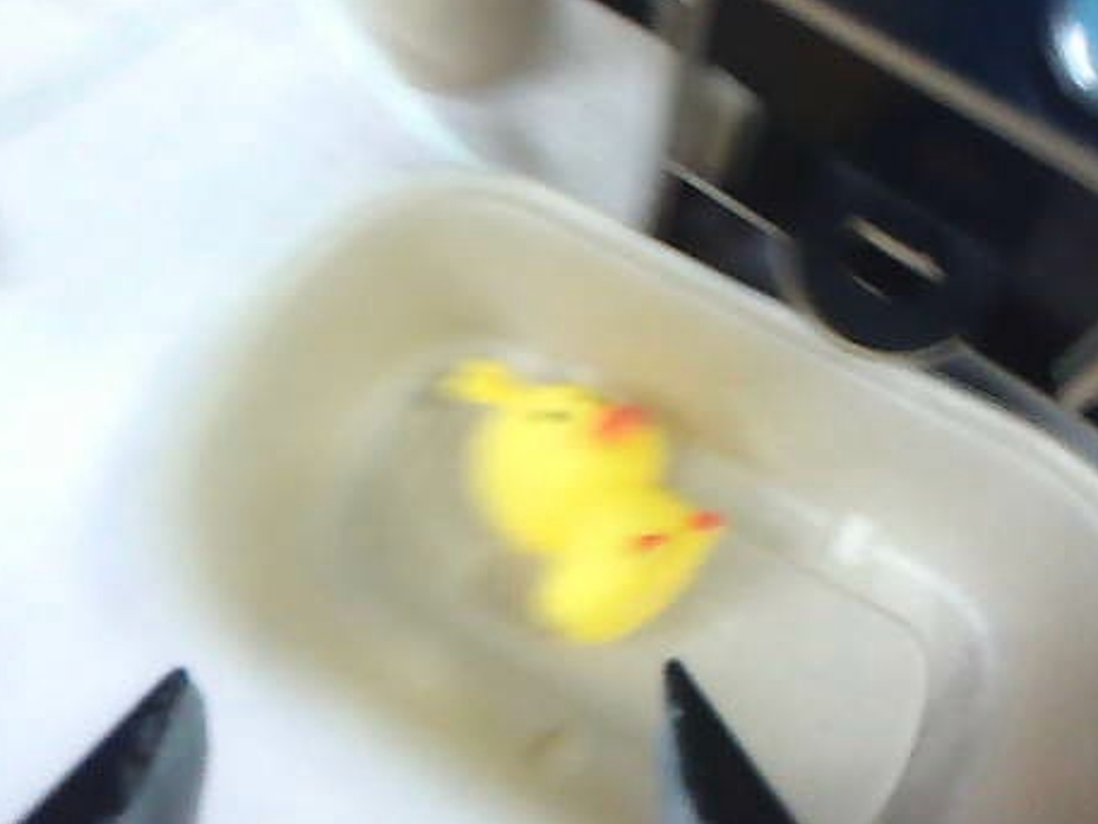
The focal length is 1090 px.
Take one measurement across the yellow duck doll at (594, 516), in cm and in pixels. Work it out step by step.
Actual size ≈ 6.6 cm
Endpoints: (492, 364), (658, 612)
Apparent size = √((658 − 492)² + (612 − 364)²) = 298 px
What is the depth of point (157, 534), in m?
0.245
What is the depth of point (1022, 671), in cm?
21.8
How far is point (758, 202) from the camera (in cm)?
21.9
